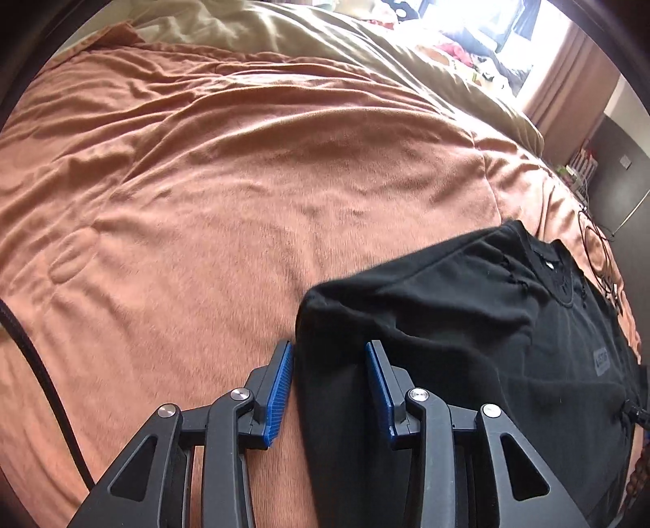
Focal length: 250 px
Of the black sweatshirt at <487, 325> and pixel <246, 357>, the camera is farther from the black sweatshirt at <487, 325>.
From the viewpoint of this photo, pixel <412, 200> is 0.212 m away.
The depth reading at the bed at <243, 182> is 0.173 m.
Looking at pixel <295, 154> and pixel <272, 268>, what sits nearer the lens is pixel <272, 268>.
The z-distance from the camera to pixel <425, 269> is 0.163 m.
